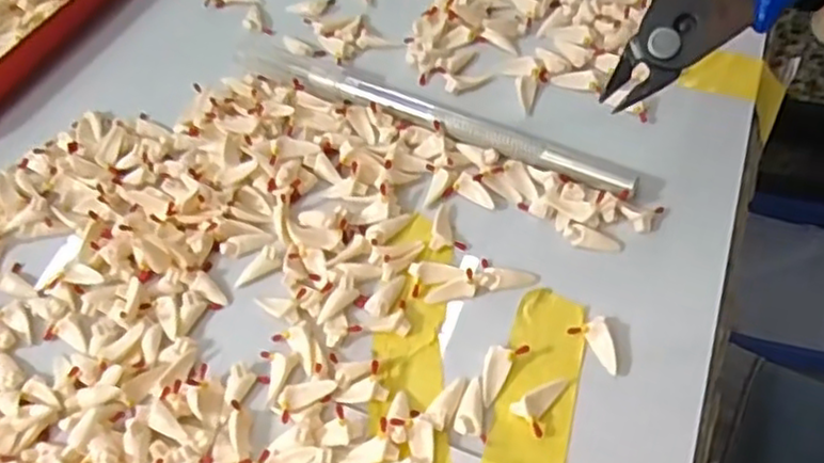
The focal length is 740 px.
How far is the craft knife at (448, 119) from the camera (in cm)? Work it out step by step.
Opposite edges: (242, 47), (636, 181)
Real size across the line of sight: about 13.7 cm
Apparent size = sqrt((636 - 242)^2 + (181 - 47)^2) = 416 px
Distance from the camera = focal length * real size / apparent size = 740 * 13.7 / 416 = 24.4 cm
